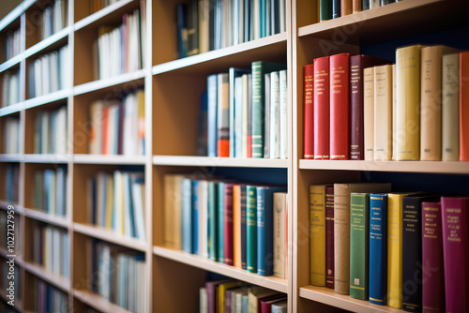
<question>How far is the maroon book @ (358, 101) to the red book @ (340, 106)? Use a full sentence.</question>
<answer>Measured point to point, the maroon book @ (358, 101) and the red book @ (340, 106) are 0.04 m apart.</answer>
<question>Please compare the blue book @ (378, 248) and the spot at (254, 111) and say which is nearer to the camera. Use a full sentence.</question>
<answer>Between the blue book @ (378, 248) and the spot at (254, 111), the one more in the foreground is the blue book @ (378, 248).</answer>
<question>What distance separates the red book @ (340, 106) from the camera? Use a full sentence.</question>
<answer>The z-distance from the camera to the red book @ (340, 106) is 1.42 m.</answer>
